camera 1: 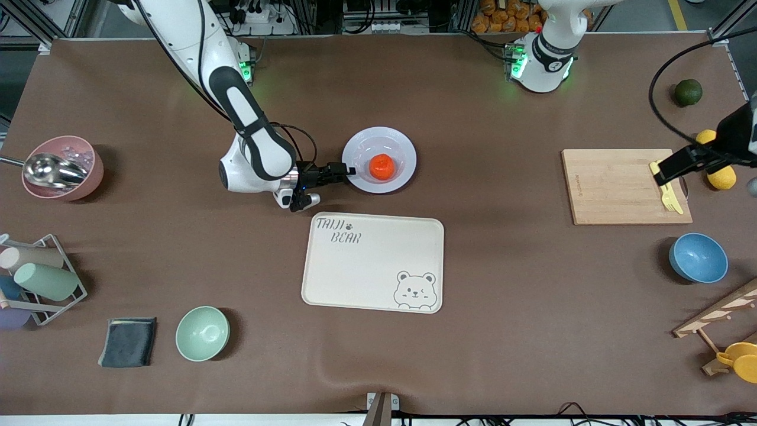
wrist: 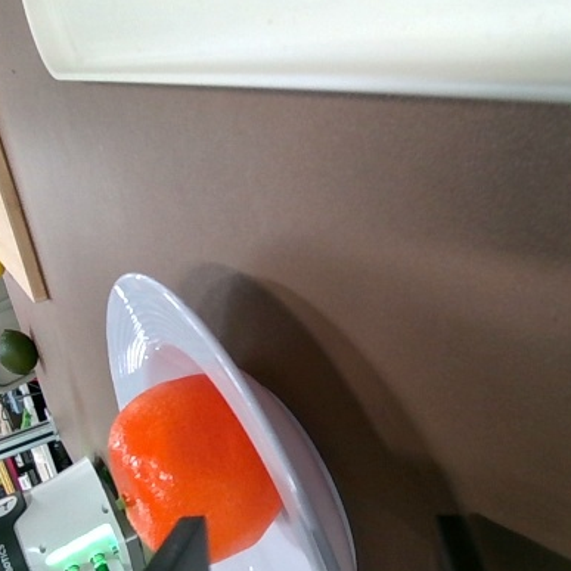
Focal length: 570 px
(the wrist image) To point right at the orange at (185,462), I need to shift 4.8 cm to the left and 1.2 cm up.
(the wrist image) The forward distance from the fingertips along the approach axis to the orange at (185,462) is 3.0 cm.
